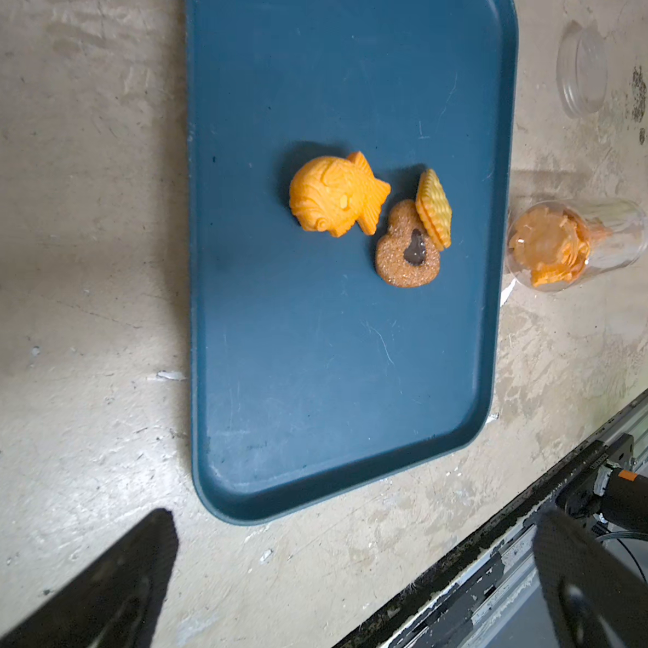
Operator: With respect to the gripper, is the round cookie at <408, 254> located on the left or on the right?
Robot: right
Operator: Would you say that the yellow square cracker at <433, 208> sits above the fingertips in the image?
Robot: Yes.
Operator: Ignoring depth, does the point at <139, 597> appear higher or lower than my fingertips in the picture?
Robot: Lower.
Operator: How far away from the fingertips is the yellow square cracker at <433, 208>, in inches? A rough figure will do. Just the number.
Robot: 6
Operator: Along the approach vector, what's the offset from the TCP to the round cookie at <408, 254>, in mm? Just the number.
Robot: 151
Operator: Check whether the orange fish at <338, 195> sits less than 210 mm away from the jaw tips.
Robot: Yes.
